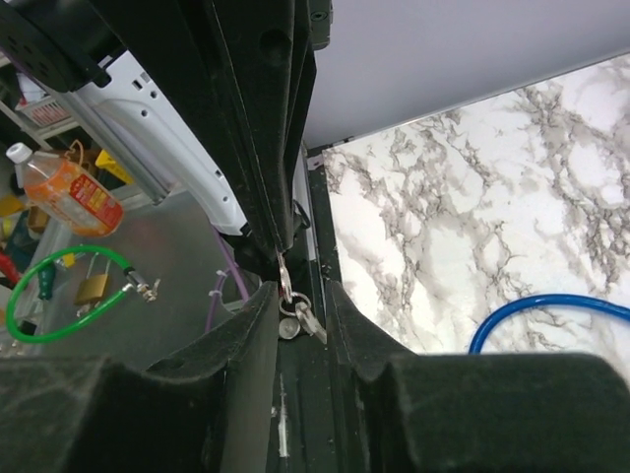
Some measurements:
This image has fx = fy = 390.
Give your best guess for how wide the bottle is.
approximately 9.5 cm
